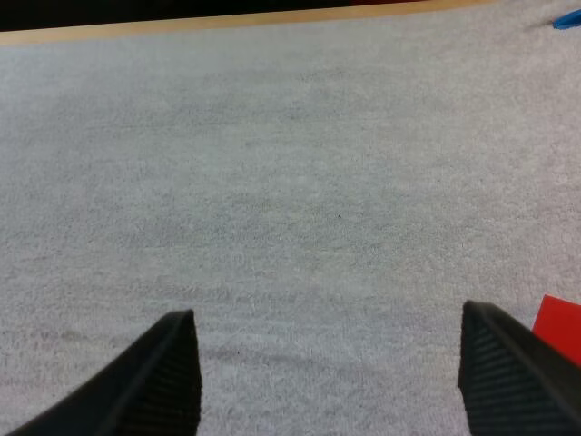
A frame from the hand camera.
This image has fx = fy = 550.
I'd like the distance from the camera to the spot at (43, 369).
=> 38.5 centimeters
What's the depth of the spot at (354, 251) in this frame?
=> 41.5 centimeters
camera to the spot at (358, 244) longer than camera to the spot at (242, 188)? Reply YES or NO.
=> NO
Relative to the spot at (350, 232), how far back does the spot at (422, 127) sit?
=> 7.6 centimeters
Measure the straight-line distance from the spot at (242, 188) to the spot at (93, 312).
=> 15.9 centimeters
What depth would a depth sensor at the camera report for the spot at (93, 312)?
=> 41.4 centimeters
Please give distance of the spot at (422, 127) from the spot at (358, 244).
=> 15.0 centimeters
